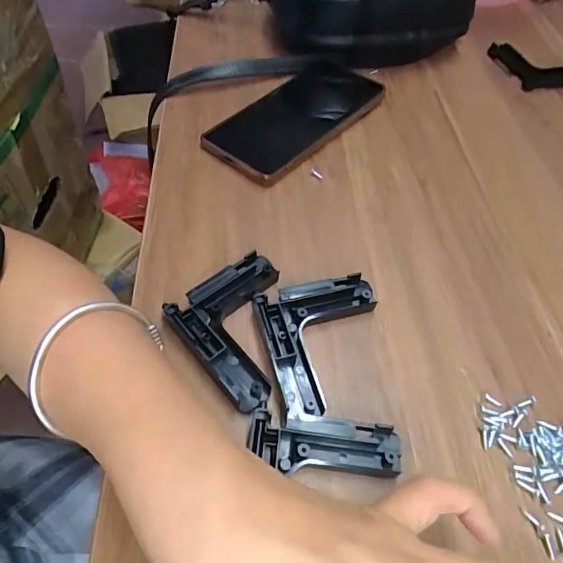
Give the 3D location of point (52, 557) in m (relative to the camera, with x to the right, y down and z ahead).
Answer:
(-0.157, 0.188, 0.310)

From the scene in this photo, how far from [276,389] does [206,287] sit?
7.1cm

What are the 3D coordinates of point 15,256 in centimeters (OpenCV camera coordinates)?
(-14.1, -1.4, 23.3)

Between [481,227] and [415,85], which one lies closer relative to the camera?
[481,227]

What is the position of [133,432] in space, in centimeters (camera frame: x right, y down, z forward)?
(-5.3, 5.4, 16.2)

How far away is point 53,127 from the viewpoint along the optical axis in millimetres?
600

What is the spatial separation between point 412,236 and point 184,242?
0.527 ft

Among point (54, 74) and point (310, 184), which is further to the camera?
point (54, 74)

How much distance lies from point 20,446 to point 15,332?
0.648ft

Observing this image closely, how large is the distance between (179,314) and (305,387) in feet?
0.268

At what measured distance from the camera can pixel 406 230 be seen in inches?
12.96

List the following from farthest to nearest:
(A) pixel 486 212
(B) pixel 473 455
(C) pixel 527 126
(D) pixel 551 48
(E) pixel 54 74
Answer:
(E) pixel 54 74
(D) pixel 551 48
(C) pixel 527 126
(A) pixel 486 212
(B) pixel 473 455

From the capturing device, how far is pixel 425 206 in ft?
1.127

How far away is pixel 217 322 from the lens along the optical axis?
0.261 meters

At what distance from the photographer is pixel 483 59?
456mm

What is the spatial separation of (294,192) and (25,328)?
7.88 inches

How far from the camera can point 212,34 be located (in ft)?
1.532

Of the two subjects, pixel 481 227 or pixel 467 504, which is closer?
pixel 467 504

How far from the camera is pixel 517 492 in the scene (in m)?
0.230

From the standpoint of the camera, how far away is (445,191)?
0.353 meters

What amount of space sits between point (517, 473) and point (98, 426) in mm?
200

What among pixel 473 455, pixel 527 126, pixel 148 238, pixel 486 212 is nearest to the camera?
pixel 473 455

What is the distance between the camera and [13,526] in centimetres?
32.1
